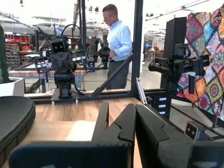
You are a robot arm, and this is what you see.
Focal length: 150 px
<question>what depth is the black slide at pixel (x=1, y=117) at
[m]</question>
<answer>0.191 meters.</answer>
<question>Camera-wise, point (x=7, y=114) or point (x=56, y=42), which is closer?</question>
<answer>Point (x=7, y=114).</answer>
<question>Determine whether point (x=23, y=87) or point (x=54, y=135) is closer to the camera.</question>
<answer>Point (x=54, y=135).</answer>
<question>Which sits closer to the camera, point (x=5, y=153) or point (x=20, y=30), in this frame?</question>
<answer>Point (x=5, y=153).</answer>
<question>Depth to point (x=73, y=85), please. [m]</question>
<answer>0.789 meters.</answer>
